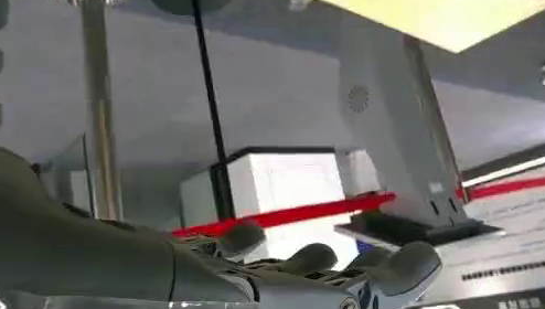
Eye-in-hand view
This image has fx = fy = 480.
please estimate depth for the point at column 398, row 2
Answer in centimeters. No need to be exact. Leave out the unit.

52

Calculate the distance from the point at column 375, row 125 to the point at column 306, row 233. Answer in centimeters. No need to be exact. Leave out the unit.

211

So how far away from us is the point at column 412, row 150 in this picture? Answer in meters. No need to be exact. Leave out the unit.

1.43

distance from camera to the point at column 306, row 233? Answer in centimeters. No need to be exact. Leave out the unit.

349

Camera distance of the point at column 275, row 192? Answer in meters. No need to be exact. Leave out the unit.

3.27

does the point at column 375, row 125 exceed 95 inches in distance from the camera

no

